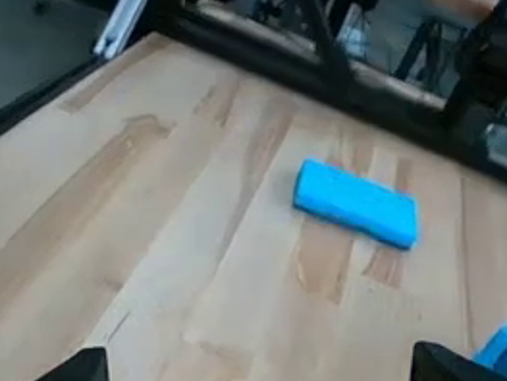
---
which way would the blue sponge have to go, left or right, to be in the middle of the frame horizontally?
Left
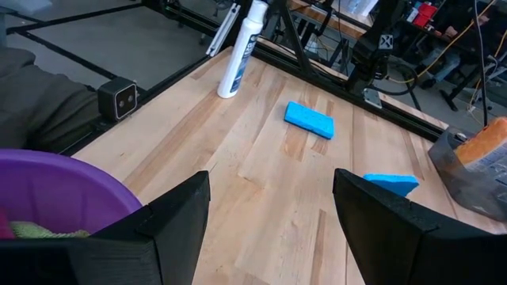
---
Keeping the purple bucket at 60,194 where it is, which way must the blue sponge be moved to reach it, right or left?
Left
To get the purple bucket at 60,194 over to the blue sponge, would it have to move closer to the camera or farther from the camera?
Farther
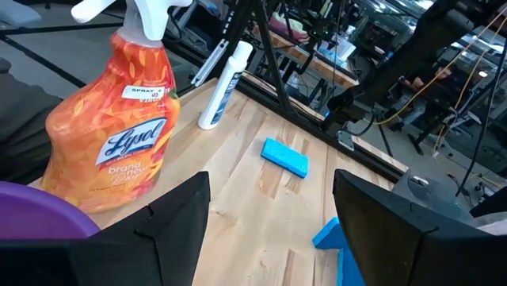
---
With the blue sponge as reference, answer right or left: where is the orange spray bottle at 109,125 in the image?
Left
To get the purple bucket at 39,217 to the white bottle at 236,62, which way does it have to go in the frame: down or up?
Up
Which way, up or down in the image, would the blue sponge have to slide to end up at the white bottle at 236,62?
Up
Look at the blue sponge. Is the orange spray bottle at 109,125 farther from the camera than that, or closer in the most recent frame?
Closer
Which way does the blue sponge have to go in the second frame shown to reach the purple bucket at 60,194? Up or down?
Down
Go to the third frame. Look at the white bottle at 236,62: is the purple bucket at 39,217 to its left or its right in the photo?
Left
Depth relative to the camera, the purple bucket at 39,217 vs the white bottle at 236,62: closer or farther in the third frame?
Closer
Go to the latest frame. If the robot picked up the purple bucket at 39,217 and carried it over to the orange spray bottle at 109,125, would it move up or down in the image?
Up
